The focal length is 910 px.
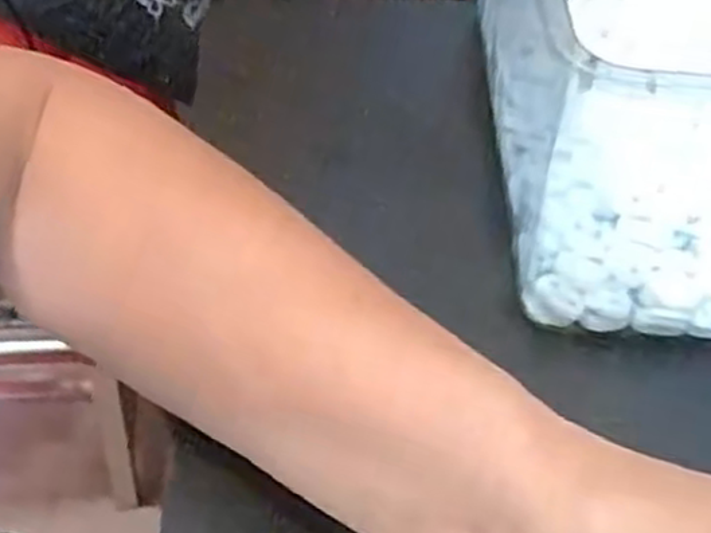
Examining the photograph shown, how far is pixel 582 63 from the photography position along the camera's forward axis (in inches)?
9.90

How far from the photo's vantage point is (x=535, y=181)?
0.408 m

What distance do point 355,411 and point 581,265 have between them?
170mm

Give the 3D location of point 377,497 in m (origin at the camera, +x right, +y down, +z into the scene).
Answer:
(0.006, 0.061, 0.246)

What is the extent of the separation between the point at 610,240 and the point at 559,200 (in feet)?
0.096

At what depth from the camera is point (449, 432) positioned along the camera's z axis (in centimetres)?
22.9

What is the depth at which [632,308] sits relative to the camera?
0.366 m

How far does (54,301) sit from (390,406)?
0.122 meters

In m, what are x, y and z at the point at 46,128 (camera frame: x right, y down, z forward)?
(-0.102, -0.046, 0.298)

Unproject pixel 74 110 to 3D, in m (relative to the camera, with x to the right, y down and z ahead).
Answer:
(-0.095, -0.053, 0.307)

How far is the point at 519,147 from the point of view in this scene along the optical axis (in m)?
0.422

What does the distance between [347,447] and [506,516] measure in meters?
0.048

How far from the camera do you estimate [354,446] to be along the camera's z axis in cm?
24.3

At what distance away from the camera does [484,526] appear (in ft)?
0.720

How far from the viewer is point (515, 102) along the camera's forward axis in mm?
434

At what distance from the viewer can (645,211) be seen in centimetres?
39.6
